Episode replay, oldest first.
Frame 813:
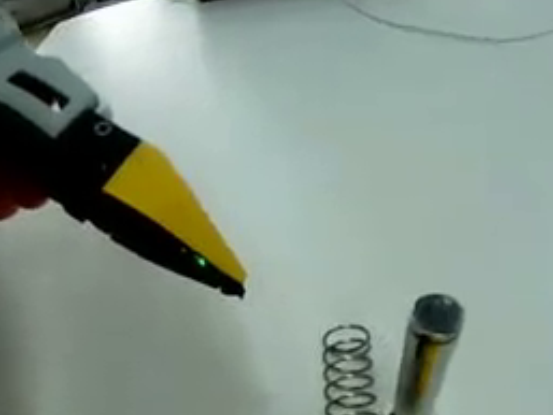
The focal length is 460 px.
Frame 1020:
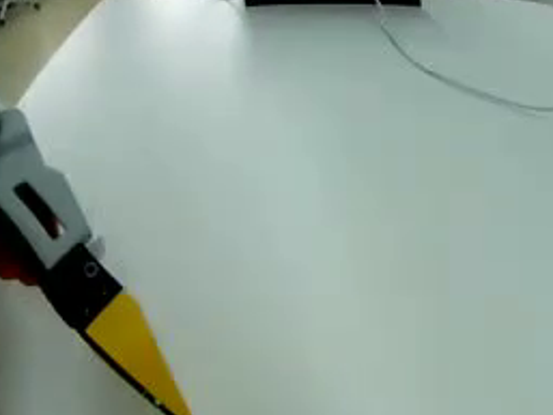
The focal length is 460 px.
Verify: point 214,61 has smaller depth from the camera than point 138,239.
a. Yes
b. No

b.

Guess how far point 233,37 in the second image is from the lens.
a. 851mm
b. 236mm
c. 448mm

c.

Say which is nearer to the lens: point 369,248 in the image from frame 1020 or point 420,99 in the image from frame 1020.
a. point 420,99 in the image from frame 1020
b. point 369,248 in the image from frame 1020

b.

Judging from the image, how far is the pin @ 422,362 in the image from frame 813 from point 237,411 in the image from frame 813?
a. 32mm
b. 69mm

b.

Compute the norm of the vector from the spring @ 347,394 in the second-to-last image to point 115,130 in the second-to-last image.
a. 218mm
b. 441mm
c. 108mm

c.

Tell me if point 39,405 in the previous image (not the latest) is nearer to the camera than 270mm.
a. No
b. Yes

b.

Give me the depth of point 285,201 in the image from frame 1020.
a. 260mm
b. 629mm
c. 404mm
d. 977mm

a.

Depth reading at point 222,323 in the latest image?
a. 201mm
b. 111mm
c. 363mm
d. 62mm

a.

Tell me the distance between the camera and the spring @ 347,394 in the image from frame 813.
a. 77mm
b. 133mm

b.

